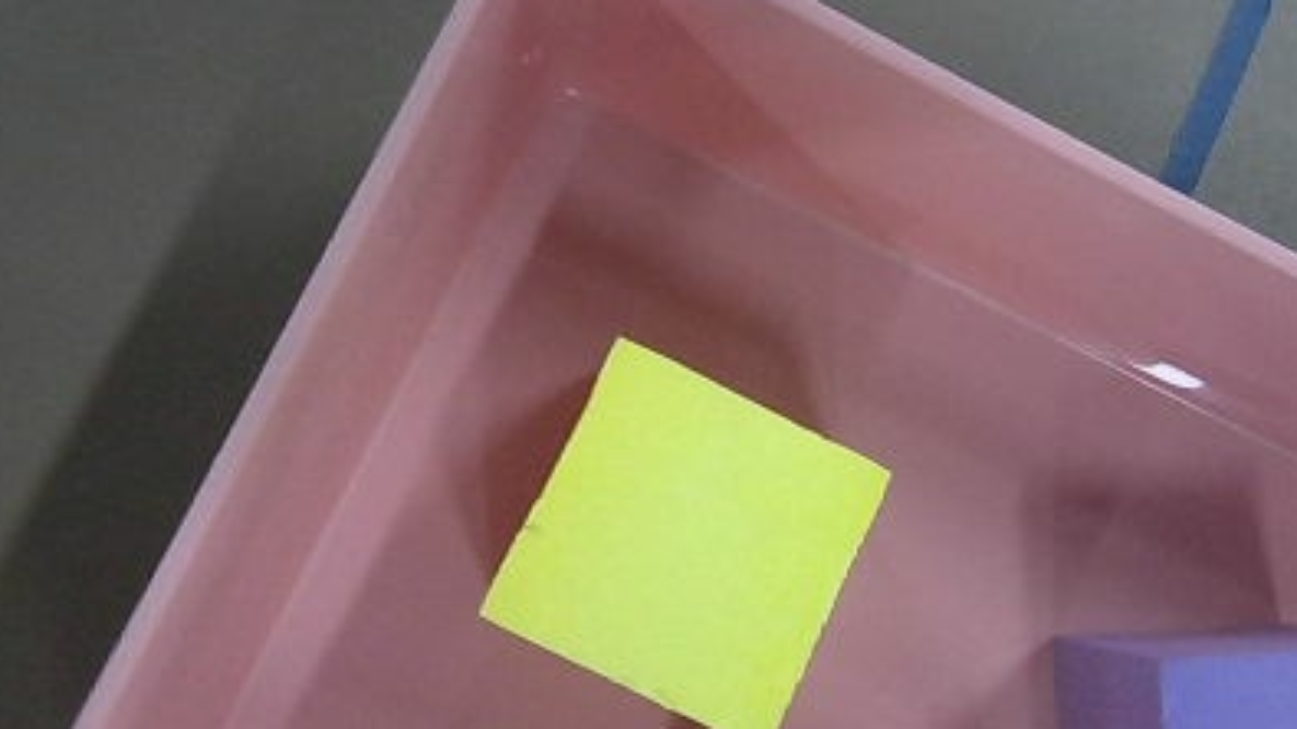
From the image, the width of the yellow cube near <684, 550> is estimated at six centimetres.
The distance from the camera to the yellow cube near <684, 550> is thirty centimetres.
